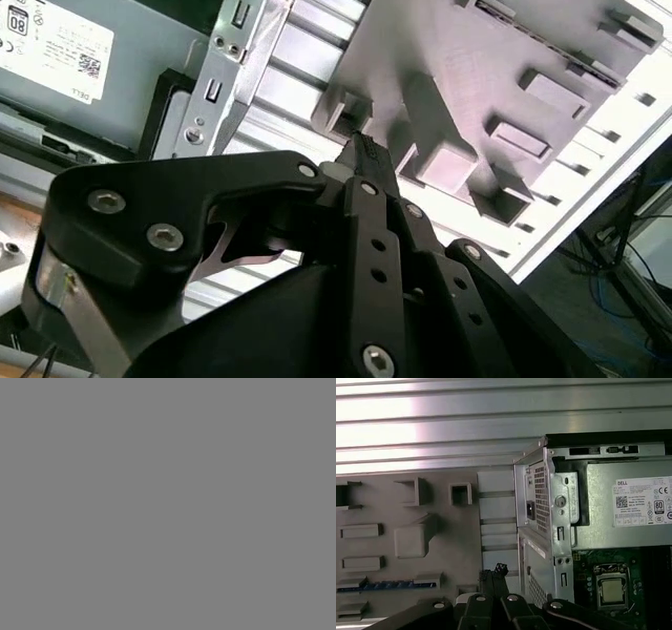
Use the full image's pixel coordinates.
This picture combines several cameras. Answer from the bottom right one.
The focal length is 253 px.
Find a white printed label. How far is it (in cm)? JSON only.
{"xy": [648, 501], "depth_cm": 22.3}
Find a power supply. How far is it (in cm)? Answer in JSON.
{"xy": [600, 520], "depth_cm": 22.2}
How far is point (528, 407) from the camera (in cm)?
38.0
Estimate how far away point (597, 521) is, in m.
0.22
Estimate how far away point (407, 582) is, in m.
0.35
